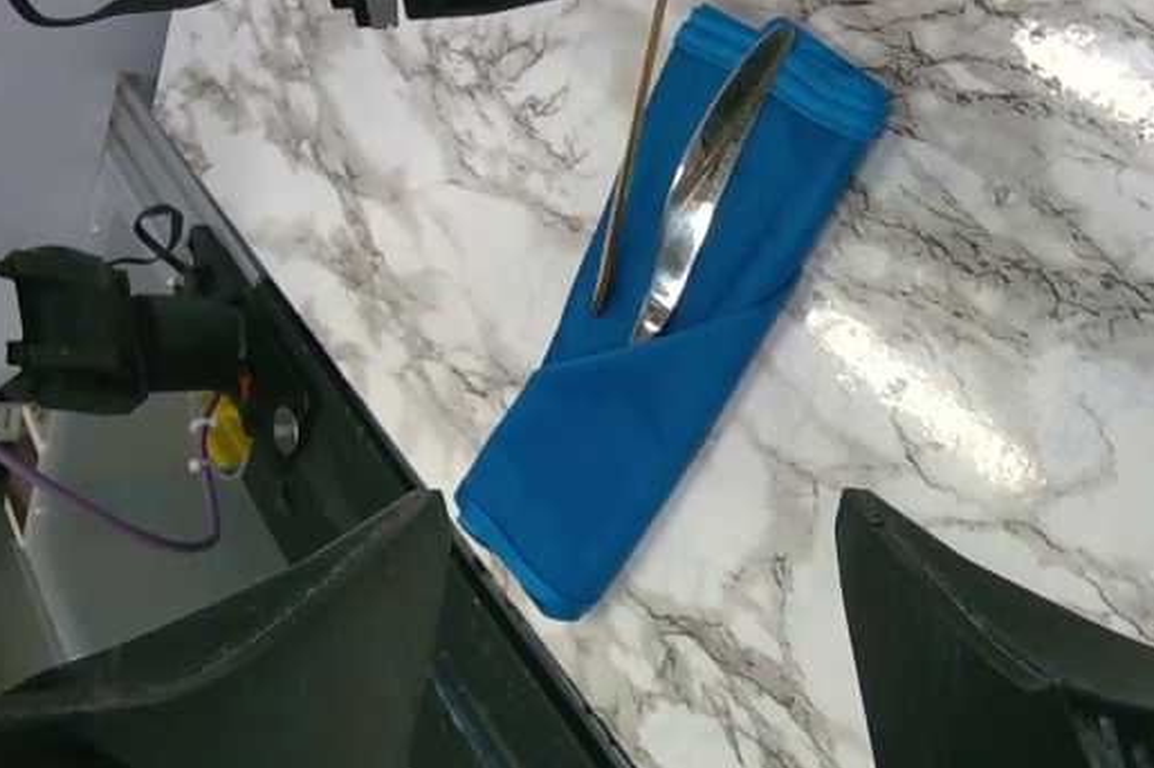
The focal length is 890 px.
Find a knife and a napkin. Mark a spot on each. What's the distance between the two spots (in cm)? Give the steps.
Knife: at (710, 156), depth ≈ 32.0 cm
Napkin: at (607, 425), depth ≈ 35.1 cm
Gap across the image ≈ 10.6 cm
Depth gap = 35.1 - 32.0 = 3.1 cm
Straight-line distance = sqrt(gap across the image^2 + depth gap^2) = sqrt(10.6^2 + 3.1^2) = 11.0 cm
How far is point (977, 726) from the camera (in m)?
0.080
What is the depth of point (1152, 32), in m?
0.239
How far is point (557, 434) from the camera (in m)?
0.367
